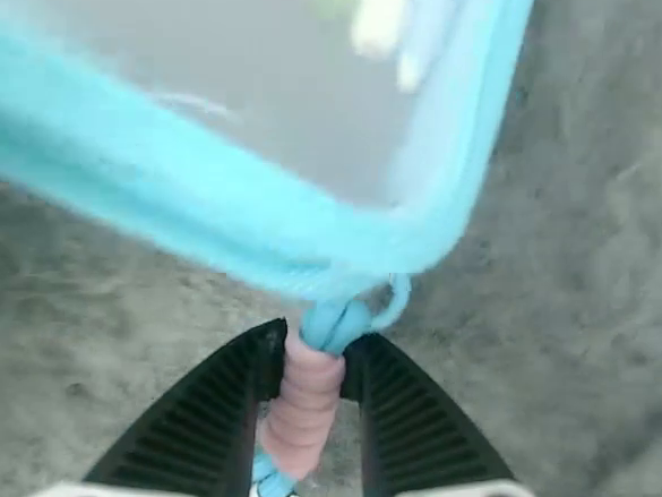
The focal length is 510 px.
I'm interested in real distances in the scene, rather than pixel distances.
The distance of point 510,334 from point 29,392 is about 6.4 in.
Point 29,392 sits 6.6 in from the camera.
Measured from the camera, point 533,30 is 6.6 in away.
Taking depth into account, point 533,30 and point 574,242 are 2.9 in apart.
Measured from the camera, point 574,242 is 6.9 in away.
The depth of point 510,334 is 6.9 in.
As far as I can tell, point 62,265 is 6.5 in from the camera.
